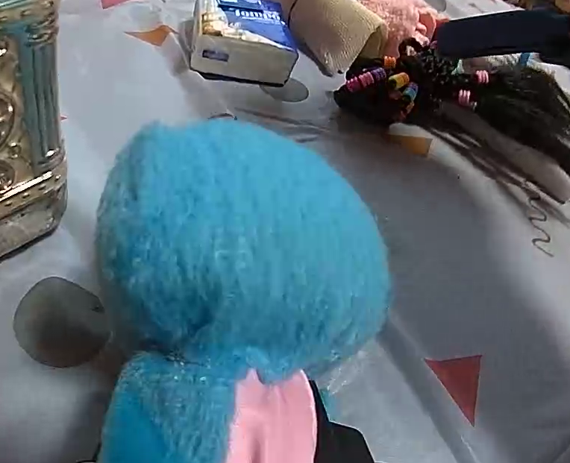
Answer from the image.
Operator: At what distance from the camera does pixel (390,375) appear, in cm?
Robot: It's roughly 13.6 cm from the lens.
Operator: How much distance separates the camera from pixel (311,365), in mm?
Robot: About 88 mm.
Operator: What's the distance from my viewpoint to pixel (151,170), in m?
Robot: 0.082 m, roughly.
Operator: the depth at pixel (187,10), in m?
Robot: Pixel (187,10) sits about 0.277 m away.
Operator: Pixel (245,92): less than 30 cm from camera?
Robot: Yes
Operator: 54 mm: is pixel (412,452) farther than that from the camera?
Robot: Yes
